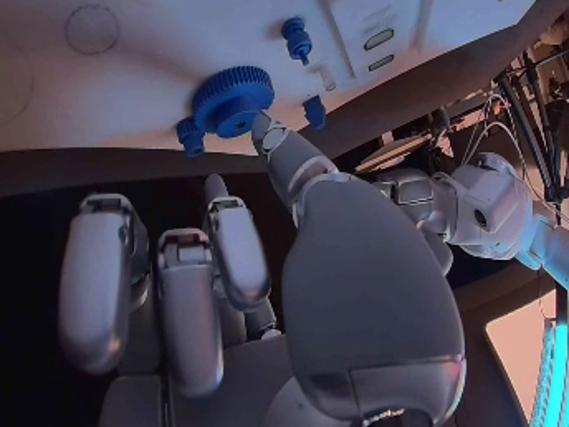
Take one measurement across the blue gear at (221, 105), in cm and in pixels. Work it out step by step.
True size ≈ 5.6 cm
Opposite edges: (194, 115), (272, 89)
Size in pixels = √((272 − 194)² + (115 − 89)²) = 82 px
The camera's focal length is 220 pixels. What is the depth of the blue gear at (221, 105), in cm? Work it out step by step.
Distance = focal length × true size / size in pixels = 220 × 5.6 / 82 = 15.0 cm
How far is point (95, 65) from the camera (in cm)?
7.4
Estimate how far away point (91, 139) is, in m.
0.117
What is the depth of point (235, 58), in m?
0.120
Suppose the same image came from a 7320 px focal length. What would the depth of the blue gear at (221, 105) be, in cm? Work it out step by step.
Distance = focal length × true size / size in pixels = 7320 × 5.6 / 82 = 499.9 cm
